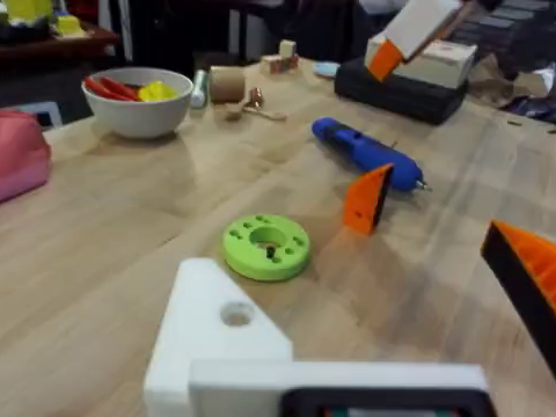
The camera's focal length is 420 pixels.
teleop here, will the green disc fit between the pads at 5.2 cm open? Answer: nope
